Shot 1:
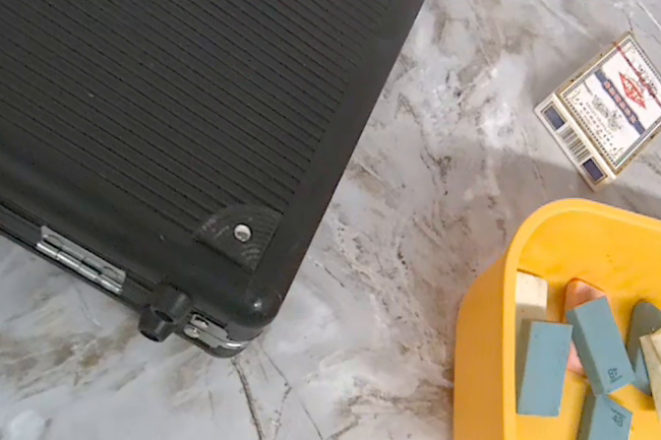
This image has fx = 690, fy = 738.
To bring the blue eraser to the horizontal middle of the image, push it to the left.
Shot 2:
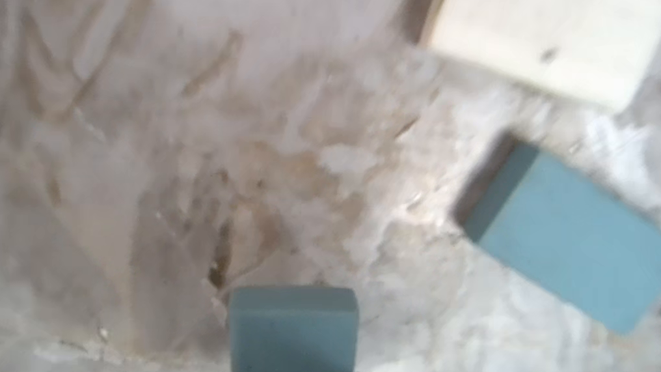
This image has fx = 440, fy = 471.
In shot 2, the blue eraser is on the right.
